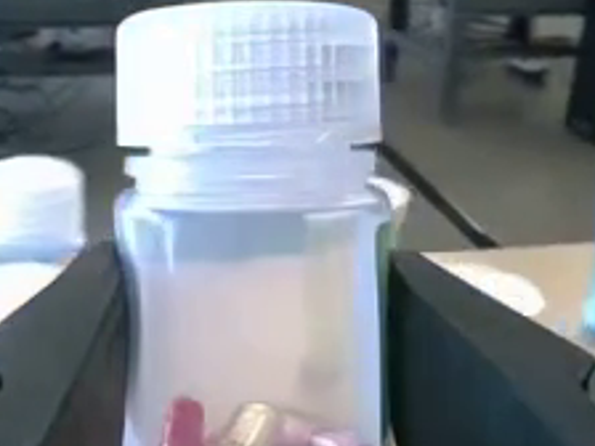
How wide is the white cap at 245,73 where the fingers would close on it in cm? Just the number. Answer: 1.6
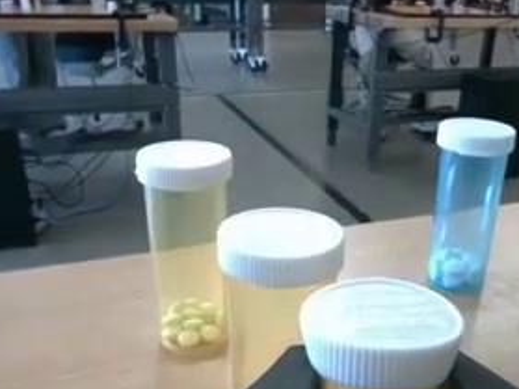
How wide is the light blue bottle at 477,140 where the fingers would close on it in cm? Just the number. Answer: 2.3
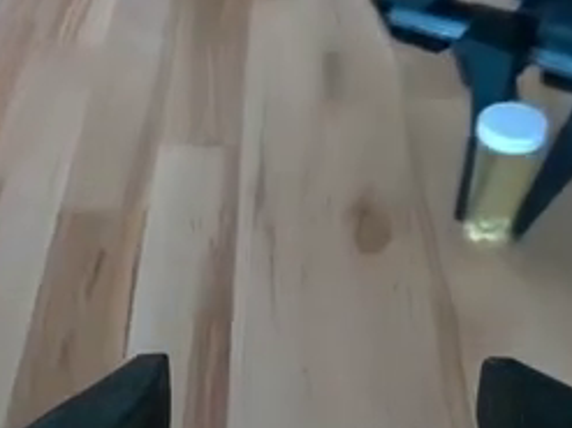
How wide is the yellow bottle at 510,121 where the fingers would close on it in cm? Just the number. Answer: 2.5
